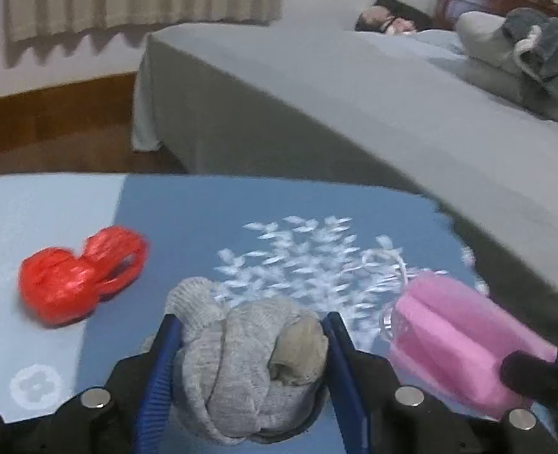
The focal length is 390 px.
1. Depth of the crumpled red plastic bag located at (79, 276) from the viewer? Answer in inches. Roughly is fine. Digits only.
9
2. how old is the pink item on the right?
Can't tell its age from a photo.
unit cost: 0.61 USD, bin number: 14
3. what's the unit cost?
0.61 USD
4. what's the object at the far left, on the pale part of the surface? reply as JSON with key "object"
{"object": "crumpled red plastic bag"}
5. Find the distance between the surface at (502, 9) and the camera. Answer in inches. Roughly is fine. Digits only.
77
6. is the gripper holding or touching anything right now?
It looks to have a balled-up grey cloth item between its fingers.
